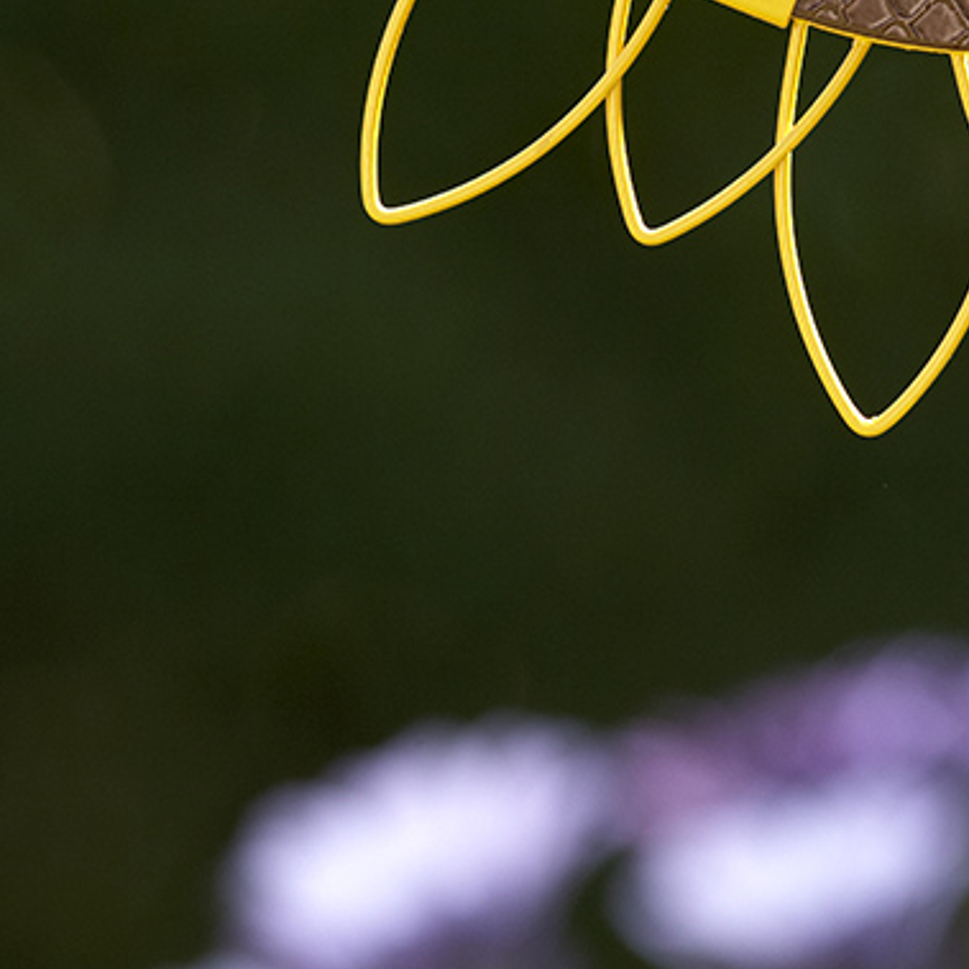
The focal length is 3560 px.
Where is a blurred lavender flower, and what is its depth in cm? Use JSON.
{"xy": [420, 855], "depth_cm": 56.2}
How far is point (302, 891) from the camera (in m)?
0.560
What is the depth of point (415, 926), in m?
0.553
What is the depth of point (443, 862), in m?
0.561
